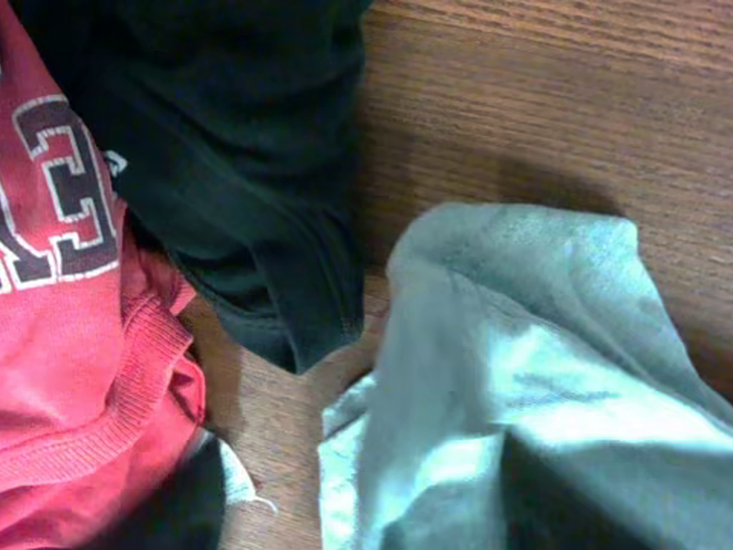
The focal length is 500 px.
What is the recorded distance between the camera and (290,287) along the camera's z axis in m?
0.144

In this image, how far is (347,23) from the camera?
0.128 metres

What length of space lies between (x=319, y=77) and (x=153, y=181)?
55 millimetres

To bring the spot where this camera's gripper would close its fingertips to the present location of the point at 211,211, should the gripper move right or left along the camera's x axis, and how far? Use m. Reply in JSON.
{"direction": "left", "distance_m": 0.042}

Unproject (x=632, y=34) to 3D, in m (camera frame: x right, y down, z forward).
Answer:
(0.071, -0.064, 0.131)

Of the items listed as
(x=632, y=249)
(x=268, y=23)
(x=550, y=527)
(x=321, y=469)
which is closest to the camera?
(x=550, y=527)

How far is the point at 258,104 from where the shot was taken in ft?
0.413

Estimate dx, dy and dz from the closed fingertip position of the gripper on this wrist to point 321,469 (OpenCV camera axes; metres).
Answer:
(-0.015, 0.037, 0.084)

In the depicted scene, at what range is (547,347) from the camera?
0.419ft

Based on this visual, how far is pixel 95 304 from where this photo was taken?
131mm

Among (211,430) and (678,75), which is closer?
(678,75)

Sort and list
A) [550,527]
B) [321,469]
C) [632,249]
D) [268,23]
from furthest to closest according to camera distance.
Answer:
[321,469], [632,249], [268,23], [550,527]

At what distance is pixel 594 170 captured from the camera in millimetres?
140

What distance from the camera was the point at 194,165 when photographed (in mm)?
132

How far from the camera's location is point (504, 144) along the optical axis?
144mm

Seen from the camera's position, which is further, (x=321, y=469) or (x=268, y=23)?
(x=321, y=469)

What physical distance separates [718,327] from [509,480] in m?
0.097

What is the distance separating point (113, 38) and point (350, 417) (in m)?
0.134

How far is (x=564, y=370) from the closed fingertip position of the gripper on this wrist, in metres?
0.063

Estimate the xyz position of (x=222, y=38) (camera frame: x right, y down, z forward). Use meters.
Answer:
(-0.035, -0.057, 0.120)

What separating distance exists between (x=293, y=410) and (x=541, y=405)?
88mm

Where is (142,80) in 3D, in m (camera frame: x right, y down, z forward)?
(-0.058, -0.050, 0.127)

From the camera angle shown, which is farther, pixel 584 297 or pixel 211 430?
pixel 211 430

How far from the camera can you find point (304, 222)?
139 mm

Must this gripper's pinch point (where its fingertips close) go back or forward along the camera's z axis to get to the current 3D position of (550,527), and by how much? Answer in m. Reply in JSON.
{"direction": "back", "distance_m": 0.025}

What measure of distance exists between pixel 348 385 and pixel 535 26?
124 millimetres

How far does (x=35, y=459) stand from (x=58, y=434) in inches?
0.43
